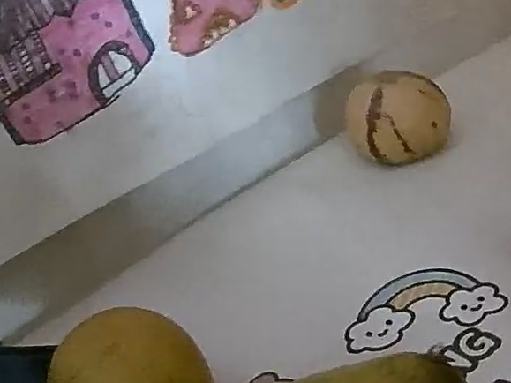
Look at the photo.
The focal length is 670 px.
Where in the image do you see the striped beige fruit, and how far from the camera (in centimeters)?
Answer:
(399, 117), 29.6 cm
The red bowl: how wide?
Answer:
I can't answer that: there isn't a red bowl in the photo.
